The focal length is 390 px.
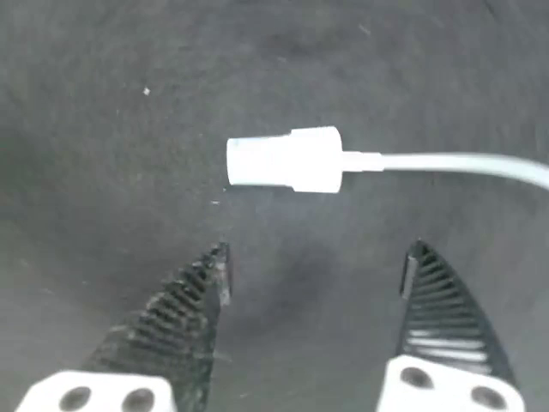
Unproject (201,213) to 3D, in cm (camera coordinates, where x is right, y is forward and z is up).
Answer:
(-3.0, 17.1, -0.6)

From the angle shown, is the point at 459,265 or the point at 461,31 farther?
the point at 459,265

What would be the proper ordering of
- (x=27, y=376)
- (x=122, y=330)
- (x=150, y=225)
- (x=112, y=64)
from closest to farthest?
(x=122, y=330)
(x=112, y=64)
(x=150, y=225)
(x=27, y=376)

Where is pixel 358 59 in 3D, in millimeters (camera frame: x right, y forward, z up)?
(33, 144, 52)

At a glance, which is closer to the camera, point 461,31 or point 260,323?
point 461,31

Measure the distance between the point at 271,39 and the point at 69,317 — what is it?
0.533 feet

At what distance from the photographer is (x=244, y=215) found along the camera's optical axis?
174 mm

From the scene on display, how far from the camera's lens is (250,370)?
0.225 meters

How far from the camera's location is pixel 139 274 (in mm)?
185

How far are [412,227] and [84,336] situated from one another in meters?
0.174

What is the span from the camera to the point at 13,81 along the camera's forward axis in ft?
0.455

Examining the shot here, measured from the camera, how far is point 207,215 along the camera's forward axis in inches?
6.76

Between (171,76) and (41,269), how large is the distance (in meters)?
0.109

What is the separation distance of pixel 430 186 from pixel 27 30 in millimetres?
167

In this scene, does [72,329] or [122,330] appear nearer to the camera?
[122,330]

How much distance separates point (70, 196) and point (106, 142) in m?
0.030

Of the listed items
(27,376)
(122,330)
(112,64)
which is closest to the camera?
(122,330)

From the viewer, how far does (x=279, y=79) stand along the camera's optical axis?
14.5cm

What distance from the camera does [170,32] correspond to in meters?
0.135

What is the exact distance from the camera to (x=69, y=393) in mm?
73

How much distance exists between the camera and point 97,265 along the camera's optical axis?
180 millimetres

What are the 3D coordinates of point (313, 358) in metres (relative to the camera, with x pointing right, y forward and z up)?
(0.025, 0.224, -0.091)

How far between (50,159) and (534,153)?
0.666 ft
